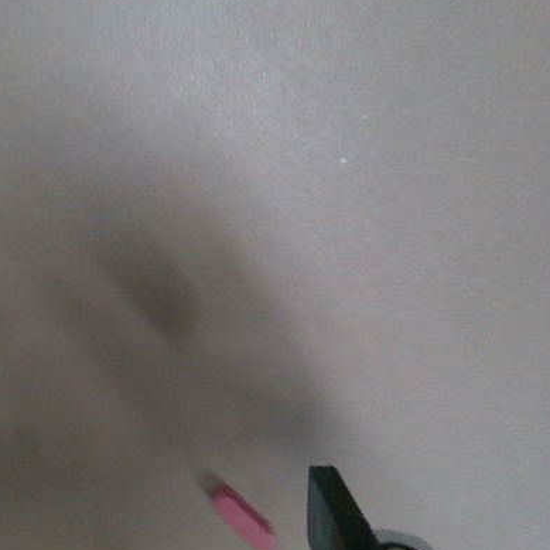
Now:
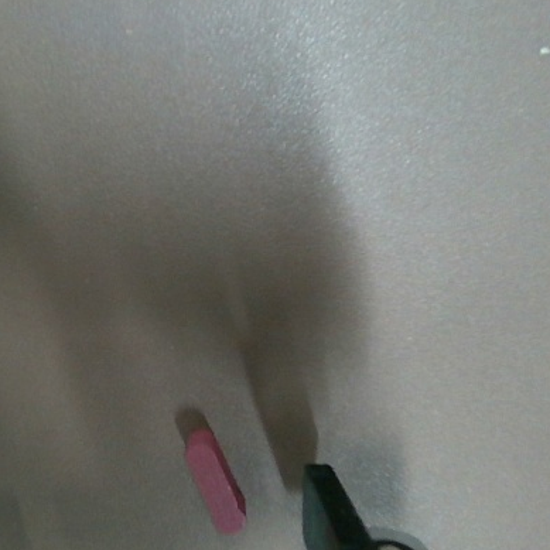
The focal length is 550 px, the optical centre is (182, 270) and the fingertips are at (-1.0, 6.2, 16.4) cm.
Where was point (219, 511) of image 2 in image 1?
[250, 538]
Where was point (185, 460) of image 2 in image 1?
[216, 512]
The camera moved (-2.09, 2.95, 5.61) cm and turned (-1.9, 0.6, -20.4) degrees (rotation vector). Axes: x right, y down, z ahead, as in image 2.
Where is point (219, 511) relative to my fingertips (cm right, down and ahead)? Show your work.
In image 1: (250, 538)
Lens distortion: small
With the camera's turn undone = (250, 538) rotated by (1.9, -0.6, 20.4) degrees = (150, 522)
Parallax in x = 150 - 219 = -69 px
Pixels from centre = 150 - 182 = -32 px
Depth = (focal length · move right - pixels from centre · move ahead) / parallax = (550 · (-2.09) - (-32) · 5.61) / (-69) = (-1149.5 - (-179.52)) / (-69) = -969.98 / (-69) = 14.1 cm
Right of the camera = (x - centre x) · depth / focal length = (219 - 182) · 14.1 / 550 = 0.9 cm
Down from the camera = (y - centre y) · depth / focal length = (511 - 270) · 14.1 / 550 = 6.2 cm
Offset = (right, down, depth) - fingertips = (0.9, 6.2, 14.1) - (-1.0, 6.2, 16.4) = (1.9, 0.0, -2.3) cm
Between the fingers? maybe
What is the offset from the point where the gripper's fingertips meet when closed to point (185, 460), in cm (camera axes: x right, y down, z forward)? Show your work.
In image 1: (216, 512)
Lens distortion: small
With the camera's turn undone = (216, 512) rotated by (1.9, -0.6, 20.4) degrees = (128, 487)
Parallax in x = 128 - 185 = -57 px
Pixels from centre = 128 - 182 = -54 px
Depth = (focal length · move right - pixels from centre · move ahead) / parallax = (550 · (-2.09) - (-54) · 5.61) / (-57) = (-1149.5 - (-302.94)) / (-57) = -846.56 / (-57) = 14.9 cm
Right of the camera = (x - centre x) · depth / focal length = (185 - 182) · 14.9 / 550 = 0.1 cm
Down from the camera = (y - centre y) · depth / focal length = (460 - 270) · 14.9 / 550 = 5.1 cm
Offset = (right, down, depth) - fingertips = (0.1, 5.1, 14.9) - (-1.0, 6.2, 16.4) = (1.1, -1.1, -1.5) cm
Between the fingers? maybe
